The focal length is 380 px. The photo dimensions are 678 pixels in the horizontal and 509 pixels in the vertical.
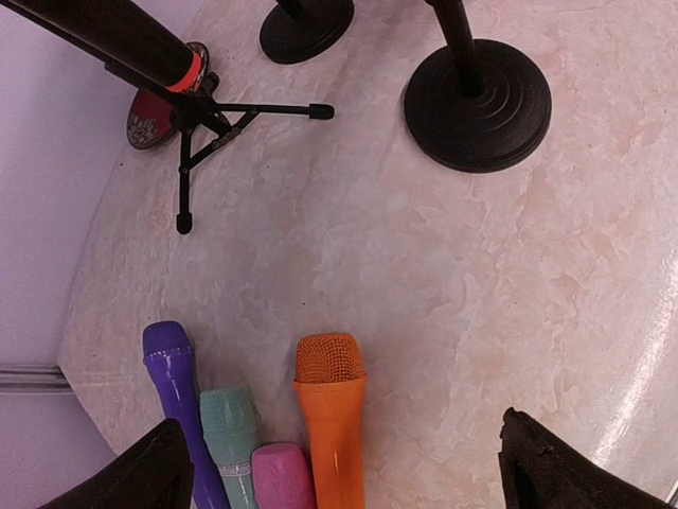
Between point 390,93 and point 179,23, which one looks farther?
point 179,23

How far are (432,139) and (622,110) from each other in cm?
15.0

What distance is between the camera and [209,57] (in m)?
0.417

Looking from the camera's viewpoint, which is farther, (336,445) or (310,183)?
(310,183)

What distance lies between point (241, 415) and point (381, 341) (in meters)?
0.122

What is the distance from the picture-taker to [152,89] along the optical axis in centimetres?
25.7

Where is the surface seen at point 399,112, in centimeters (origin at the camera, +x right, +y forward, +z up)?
(4.8, 28.4, 11.4)

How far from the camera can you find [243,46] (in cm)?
39.2

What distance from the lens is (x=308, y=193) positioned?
307 mm

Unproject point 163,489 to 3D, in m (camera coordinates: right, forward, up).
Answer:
(-0.046, 0.077, -0.061)

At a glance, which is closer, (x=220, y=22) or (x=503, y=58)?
(x=503, y=58)

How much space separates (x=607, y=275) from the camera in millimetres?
198

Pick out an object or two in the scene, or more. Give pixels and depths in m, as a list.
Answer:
- tripod [202,117]: 0.302 m
- purple microphone [167,366]: 0.291 m

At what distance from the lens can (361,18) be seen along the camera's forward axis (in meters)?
0.322

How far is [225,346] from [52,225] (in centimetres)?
34.2

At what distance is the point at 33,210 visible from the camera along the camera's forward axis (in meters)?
0.387

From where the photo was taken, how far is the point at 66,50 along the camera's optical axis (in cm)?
33.9

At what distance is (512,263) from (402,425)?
0.435 feet
